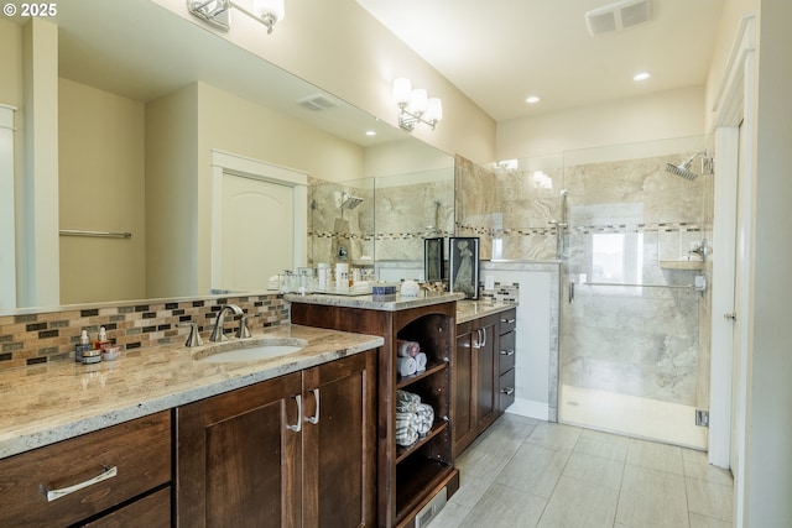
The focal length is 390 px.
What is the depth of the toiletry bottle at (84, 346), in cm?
119.1
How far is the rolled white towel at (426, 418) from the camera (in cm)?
194.0
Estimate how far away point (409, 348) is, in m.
1.888
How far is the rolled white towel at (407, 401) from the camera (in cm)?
191.5
